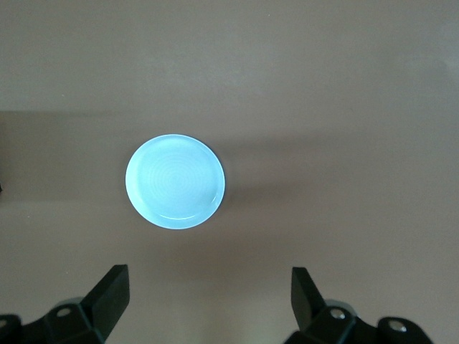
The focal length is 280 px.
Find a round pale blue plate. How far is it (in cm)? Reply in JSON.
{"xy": [174, 172], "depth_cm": 53.1}
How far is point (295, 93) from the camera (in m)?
0.506
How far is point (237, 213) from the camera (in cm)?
55.7
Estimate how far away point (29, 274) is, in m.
0.576
